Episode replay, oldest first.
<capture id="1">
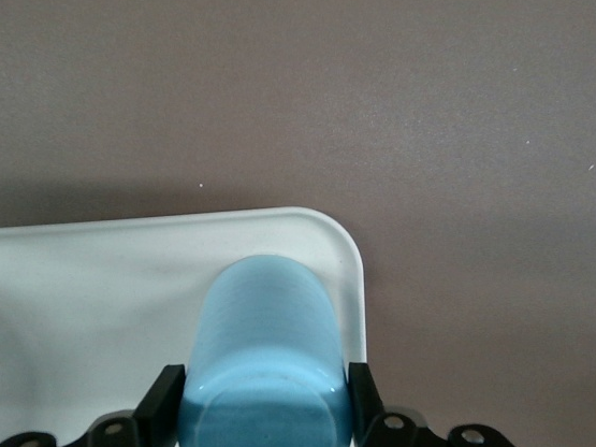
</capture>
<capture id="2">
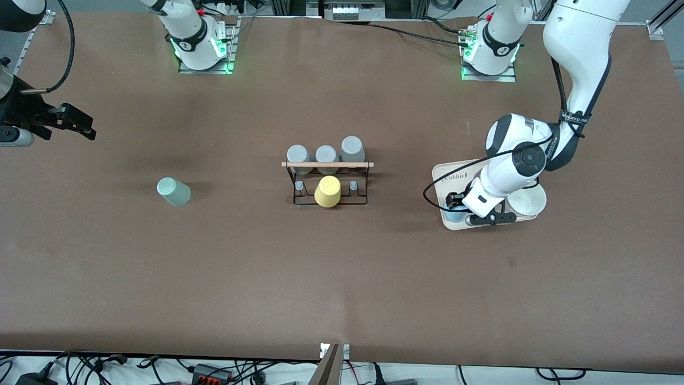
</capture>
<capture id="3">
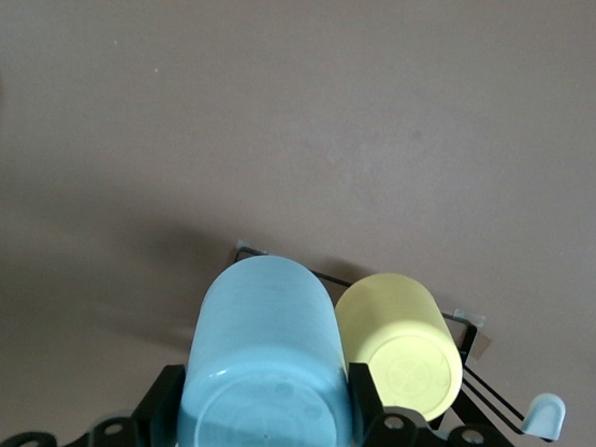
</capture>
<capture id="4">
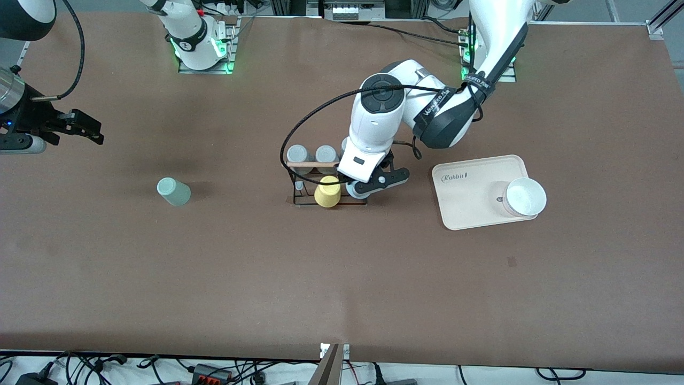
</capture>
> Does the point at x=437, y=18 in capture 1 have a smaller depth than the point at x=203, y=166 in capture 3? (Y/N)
Y.
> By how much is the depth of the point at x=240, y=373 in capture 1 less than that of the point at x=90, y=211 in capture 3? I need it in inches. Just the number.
8.7
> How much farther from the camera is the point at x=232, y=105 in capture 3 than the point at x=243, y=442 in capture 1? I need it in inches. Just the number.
8.6
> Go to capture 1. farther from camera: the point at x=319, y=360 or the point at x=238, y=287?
point at x=238, y=287
